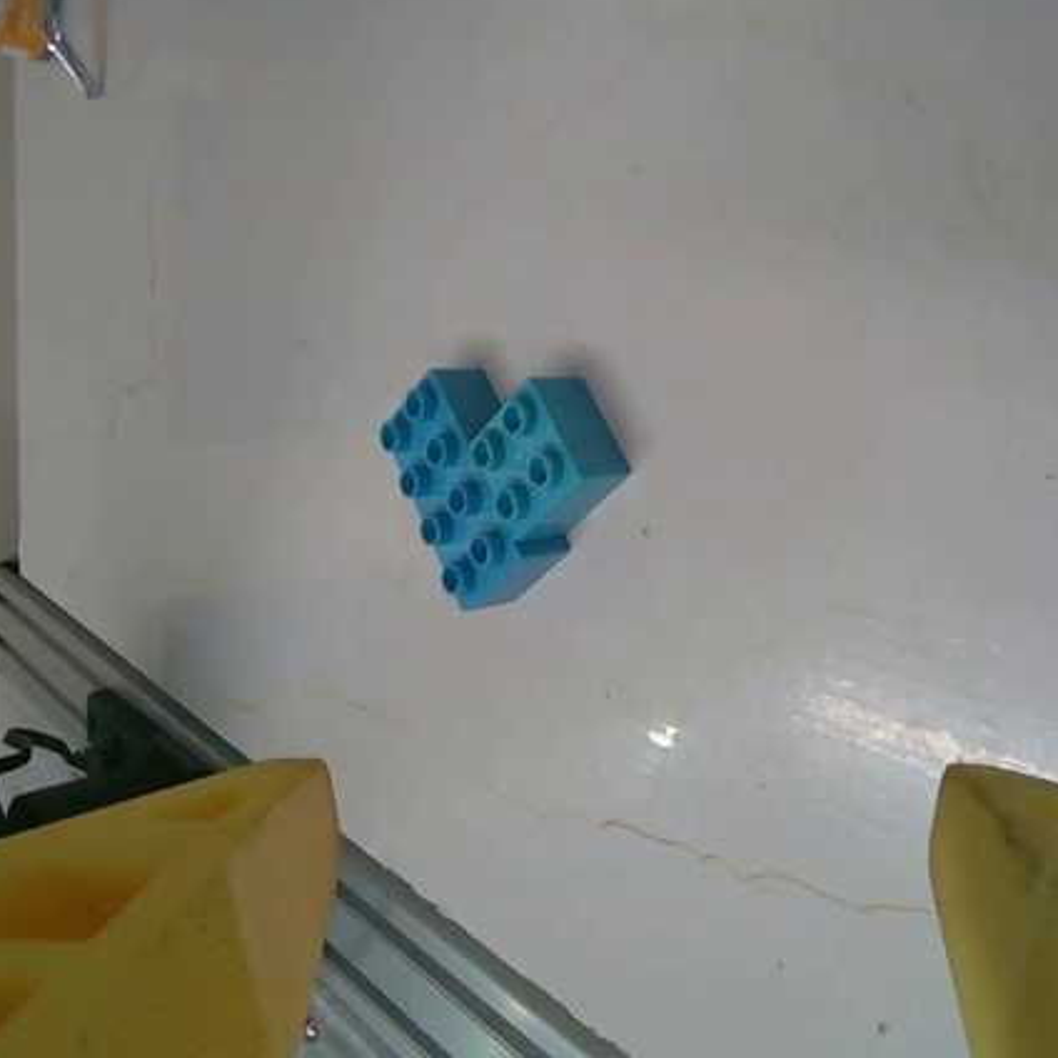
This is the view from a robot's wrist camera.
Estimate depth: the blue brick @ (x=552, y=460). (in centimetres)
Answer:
Approximately 24.4 cm.
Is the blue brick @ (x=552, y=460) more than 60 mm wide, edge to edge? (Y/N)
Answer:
N
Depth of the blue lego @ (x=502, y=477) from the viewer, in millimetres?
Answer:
261 mm or so.
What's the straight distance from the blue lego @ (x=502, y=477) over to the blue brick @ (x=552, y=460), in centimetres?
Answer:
Around 2.2 cm.
